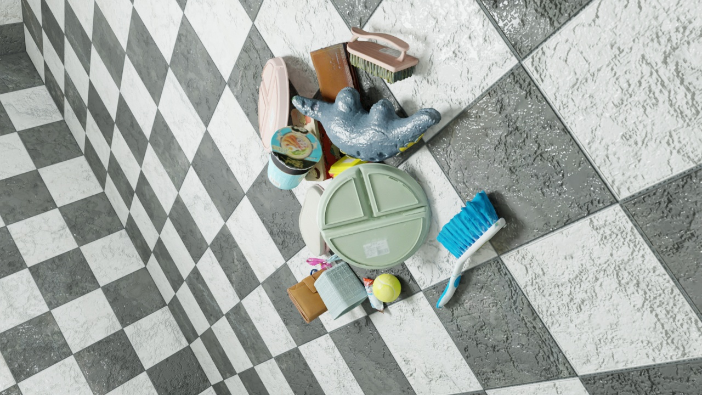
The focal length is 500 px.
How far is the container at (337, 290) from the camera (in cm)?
129.5
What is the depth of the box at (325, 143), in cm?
114.5
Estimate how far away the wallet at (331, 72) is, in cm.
104.6
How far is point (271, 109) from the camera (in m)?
1.164
